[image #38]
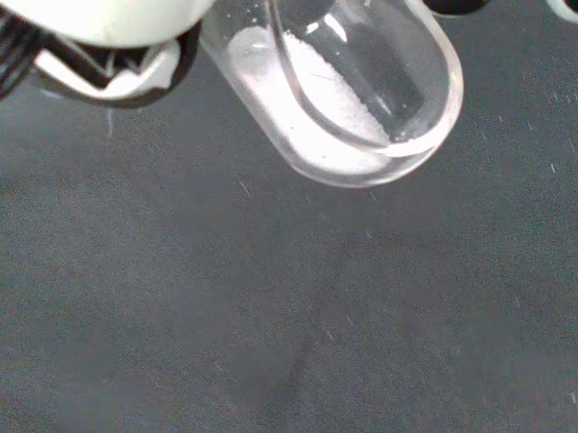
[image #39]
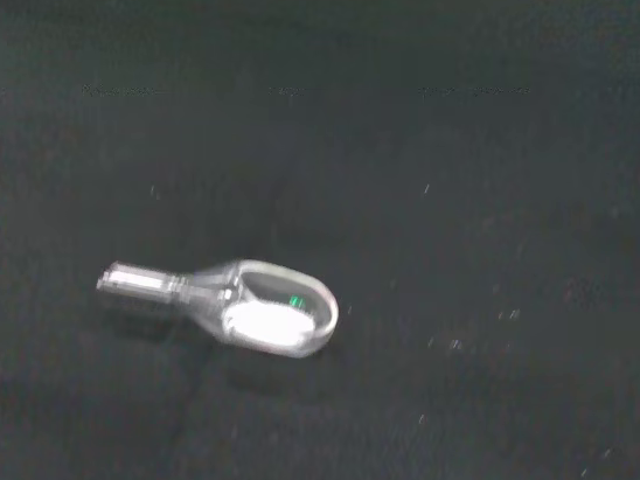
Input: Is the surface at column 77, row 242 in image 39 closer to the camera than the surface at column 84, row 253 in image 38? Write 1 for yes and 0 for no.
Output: 0
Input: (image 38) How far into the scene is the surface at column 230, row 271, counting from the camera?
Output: 9.7 inches
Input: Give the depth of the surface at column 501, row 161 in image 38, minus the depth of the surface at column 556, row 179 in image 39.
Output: -6.6 inches
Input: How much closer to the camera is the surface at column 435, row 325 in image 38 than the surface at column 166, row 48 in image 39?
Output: 13.3 inches
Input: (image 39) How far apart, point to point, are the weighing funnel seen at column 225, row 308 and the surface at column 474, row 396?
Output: 4.5 inches
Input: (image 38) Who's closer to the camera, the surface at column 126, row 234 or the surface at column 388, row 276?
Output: the surface at column 388, row 276
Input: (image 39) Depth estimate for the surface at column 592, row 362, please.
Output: 12.9 inches
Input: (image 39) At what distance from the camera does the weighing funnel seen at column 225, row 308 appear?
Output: 12.5 inches
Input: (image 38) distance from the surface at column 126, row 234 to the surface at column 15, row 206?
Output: 2.8 inches
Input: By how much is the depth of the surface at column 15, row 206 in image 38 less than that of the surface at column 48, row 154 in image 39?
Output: 4.8 inches
